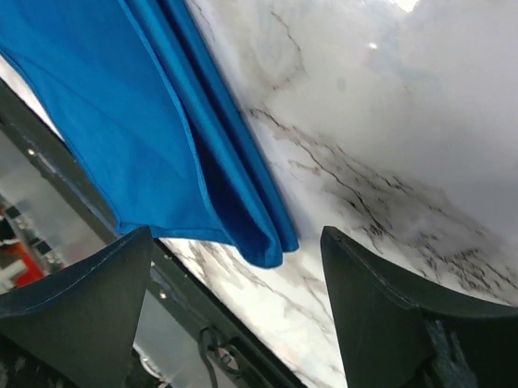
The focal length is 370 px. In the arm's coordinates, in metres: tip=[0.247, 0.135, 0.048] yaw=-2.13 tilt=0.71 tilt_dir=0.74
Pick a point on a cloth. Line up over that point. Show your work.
Cloth: at (102, 39)
Spot straight below the gripper: (287, 189)
Offset right in the image ≈ -0.120 m
Offset up in the image ≈ 0.047 m
Image right, in the arm's axes = (cos(yaw), sin(yaw)) = (cos(-2.13), sin(-2.13)) = (-0.531, -0.848)
Image up, in the arm's axes = (-sin(yaw), cos(yaw)) = (0.848, -0.531)
Move = offset right · image right + offset up · image up = -0.120 · (-0.531, -0.848) + 0.047 · (0.848, -0.531) = (0.104, 0.077) m
New position = tip + move = (0.247, 0.135) + (0.104, 0.077) = (0.351, 0.212) m
Length of the move = √(0.104² + 0.077²) = 0.129 m
Lined up before moving (within 0.02 m)? 0.129 ≥ 0.02, so no
